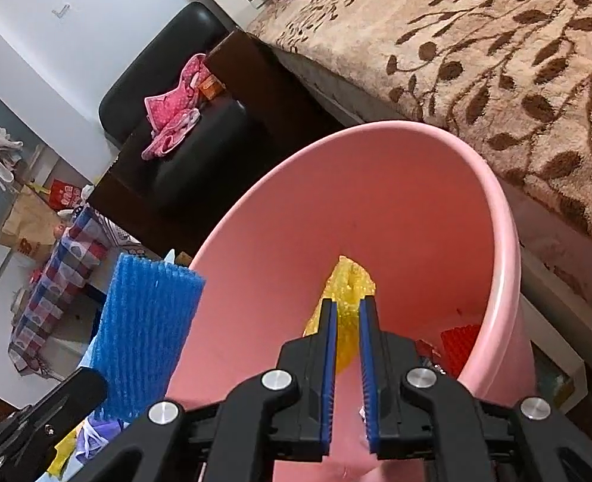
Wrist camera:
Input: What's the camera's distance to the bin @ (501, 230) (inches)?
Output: Its depth is about 4.3 inches.
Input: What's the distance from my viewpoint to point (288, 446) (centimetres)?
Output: Estimated at 6.9 centimetres.
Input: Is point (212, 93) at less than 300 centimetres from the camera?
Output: Yes
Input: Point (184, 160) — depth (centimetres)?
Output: Somewhere near 131.2 centimetres.
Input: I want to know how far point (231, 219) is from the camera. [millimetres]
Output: Roughly 267 millimetres.
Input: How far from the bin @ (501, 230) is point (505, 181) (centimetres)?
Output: Best guess: 8.9 centimetres.
